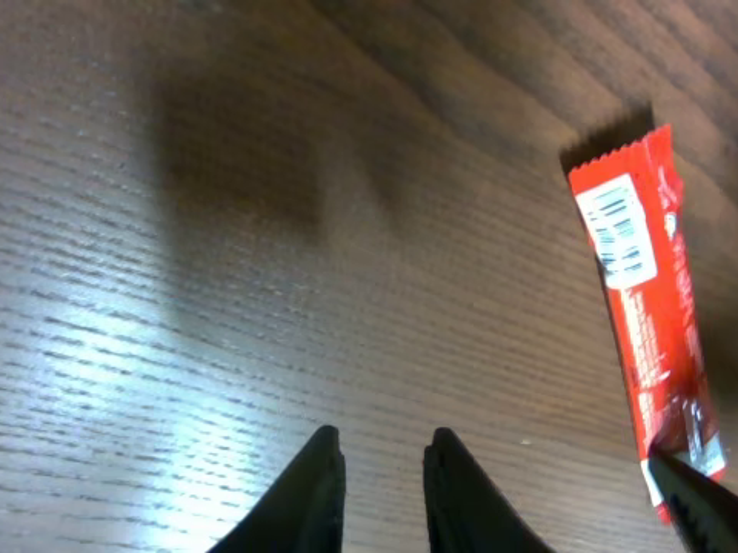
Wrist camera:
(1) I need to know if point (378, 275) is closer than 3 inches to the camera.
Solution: no
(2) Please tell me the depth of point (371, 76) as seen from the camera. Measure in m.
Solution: 0.126 metres or so.
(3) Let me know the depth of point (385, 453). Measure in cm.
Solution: Depth: 15.8 centimetres.
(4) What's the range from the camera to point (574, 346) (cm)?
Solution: 16.7 centimetres or so.
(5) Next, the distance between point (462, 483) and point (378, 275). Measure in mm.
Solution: About 78 millimetres, straight-line.
